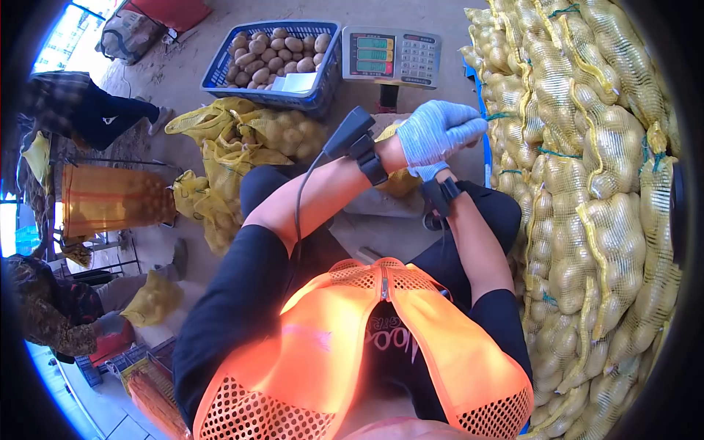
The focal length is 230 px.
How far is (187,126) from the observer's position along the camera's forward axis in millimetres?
650

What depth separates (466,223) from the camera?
1.151 feet

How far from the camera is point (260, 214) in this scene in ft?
0.986

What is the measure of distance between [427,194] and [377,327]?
22.4cm

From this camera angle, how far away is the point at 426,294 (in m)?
0.283

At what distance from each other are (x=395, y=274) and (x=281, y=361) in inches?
8.39

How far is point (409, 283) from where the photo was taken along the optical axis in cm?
30.8

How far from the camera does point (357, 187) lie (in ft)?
0.935

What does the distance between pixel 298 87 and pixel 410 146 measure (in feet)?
2.118

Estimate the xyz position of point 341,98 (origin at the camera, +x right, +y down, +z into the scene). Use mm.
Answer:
(-13, -477, 858)

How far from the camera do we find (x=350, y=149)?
0.842 feet

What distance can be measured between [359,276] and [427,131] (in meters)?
0.225

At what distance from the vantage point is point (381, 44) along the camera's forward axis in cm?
44.7

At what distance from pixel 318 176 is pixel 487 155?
74.1 cm

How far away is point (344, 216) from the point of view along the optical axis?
870 mm

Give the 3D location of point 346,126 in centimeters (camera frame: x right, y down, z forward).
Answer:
(0.2, -10.1, 25.0)

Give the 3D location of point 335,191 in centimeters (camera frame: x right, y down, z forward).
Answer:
(-1.1, -2.6, 28.6)
